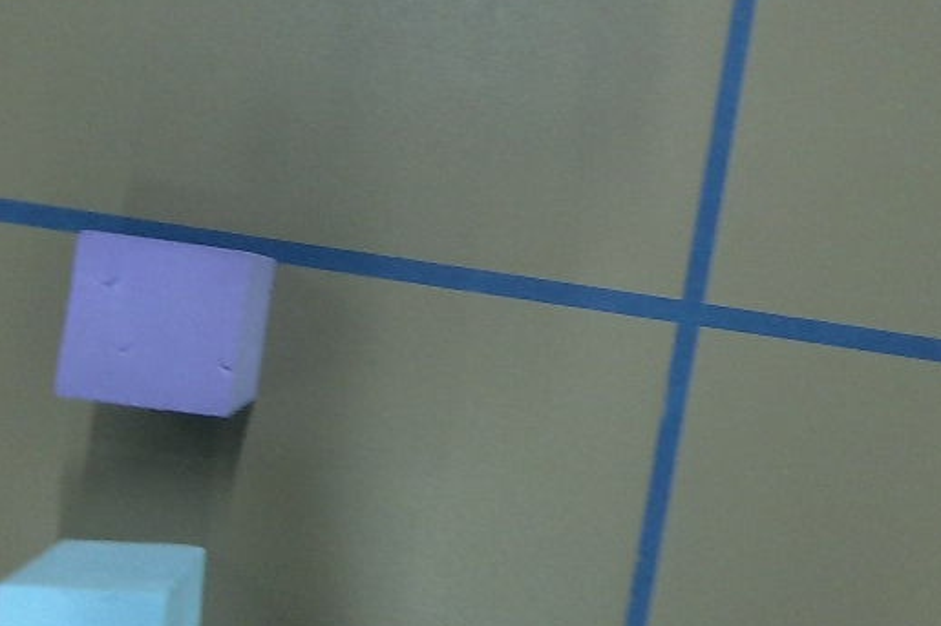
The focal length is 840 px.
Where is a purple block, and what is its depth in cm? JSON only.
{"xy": [167, 316], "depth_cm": 27.6}
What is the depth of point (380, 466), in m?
0.339
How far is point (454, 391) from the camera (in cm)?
34.0
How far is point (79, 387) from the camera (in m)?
0.273
